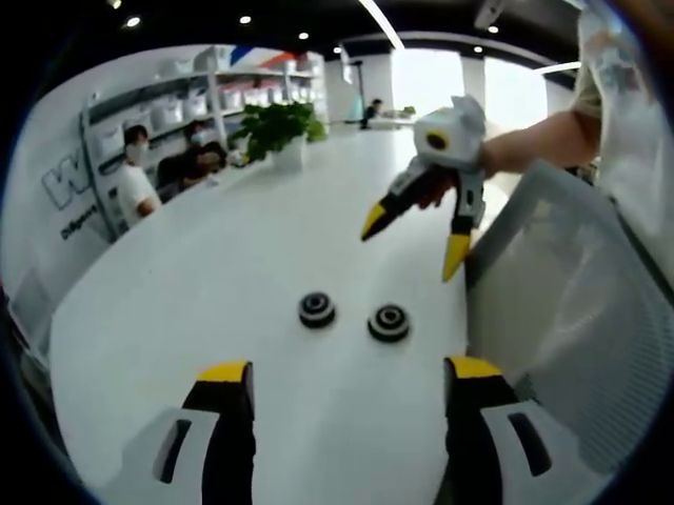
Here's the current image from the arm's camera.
Distance of pixel (224, 338) from the lens (centimetres)? A rough figure will do. Leave out the unit. 24
Distance of pixel (452, 270) from the lens (centimetres)? A rough figure will do. Leave out the unit. 20
Distance of pixel (385, 315) from the lens (centimetres)? A rough figure will do. Leave out the unit. 23
Distance of pixel (198, 371) from the lens (centimetres)? A rough figure will do. Leave out the unit. 20
Distance of pixel (445, 135) from the lens (centimetres)? A rough figure will do. Leave out the unit. 18
Distance of pixel (209, 226) from the lens (centimetres)? A rough figure will do. Leave out the unit. 50
Tell me the distance from the viewpoint to pixel (174, 389). I need it in centimetres. A rough figure will do. Leave out the unit. 17
Distance, pixel (209, 226) to pixel (224, 338) (centimetres)? A rough figure will do. Leave out the unit. 37
